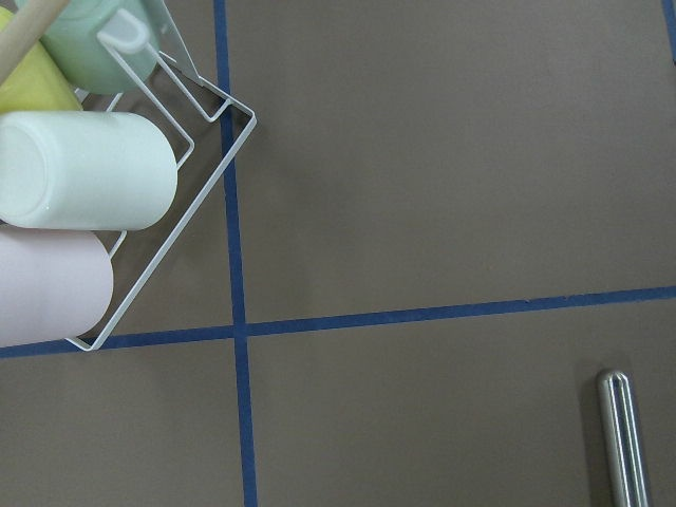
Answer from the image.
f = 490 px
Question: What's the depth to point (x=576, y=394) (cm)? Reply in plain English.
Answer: The depth of point (x=576, y=394) is 39.5 centimeters.

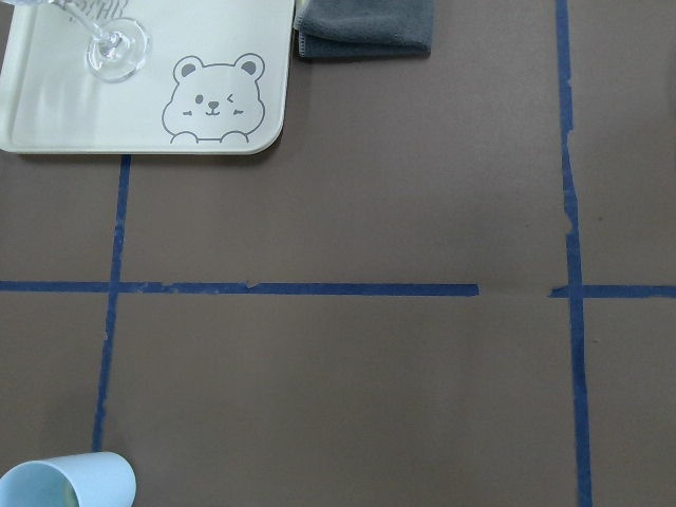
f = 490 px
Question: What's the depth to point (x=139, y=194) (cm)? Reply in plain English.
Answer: The depth of point (x=139, y=194) is 46.1 centimeters.

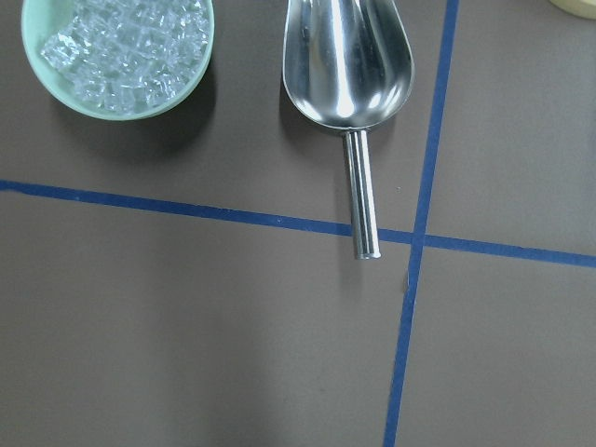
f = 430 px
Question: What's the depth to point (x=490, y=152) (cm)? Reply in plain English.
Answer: The depth of point (x=490, y=152) is 36.4 centimeters.

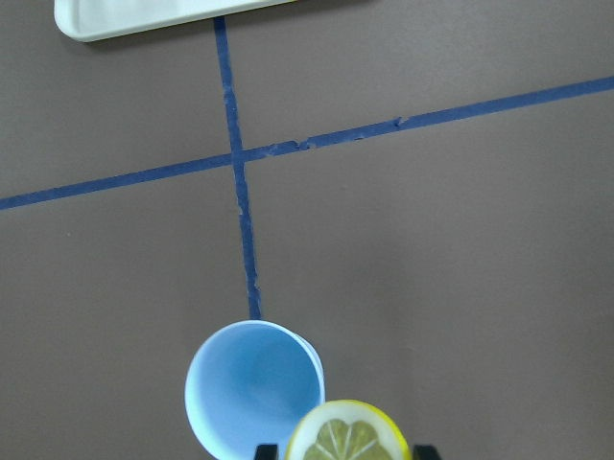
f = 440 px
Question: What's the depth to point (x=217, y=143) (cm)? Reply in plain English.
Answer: The depth of point (x=217, y=143) is 36.3 centimeters.

